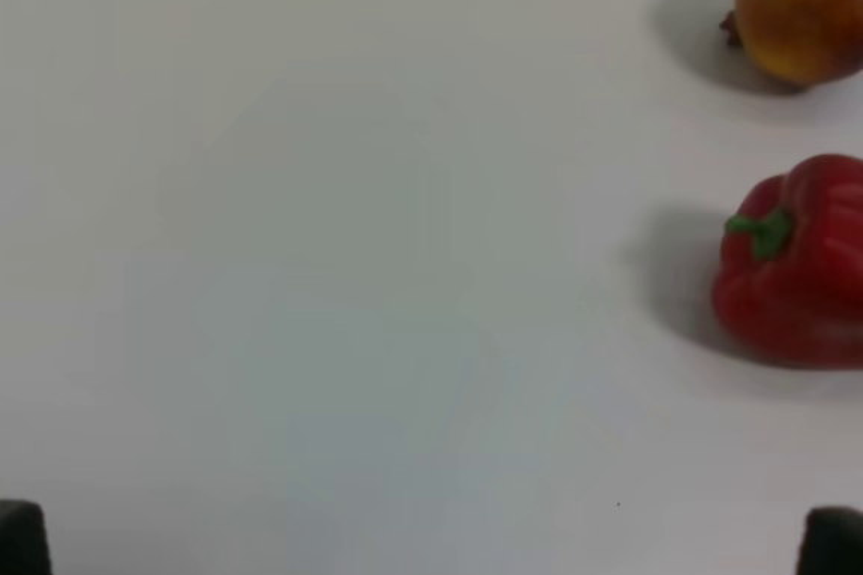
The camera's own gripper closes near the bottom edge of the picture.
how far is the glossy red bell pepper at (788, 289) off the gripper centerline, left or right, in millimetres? 132 millimetres right to line up with the glossy red bell pepper at (788, 289).
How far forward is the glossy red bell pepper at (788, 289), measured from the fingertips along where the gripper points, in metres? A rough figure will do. Approximately 0.19 metres.
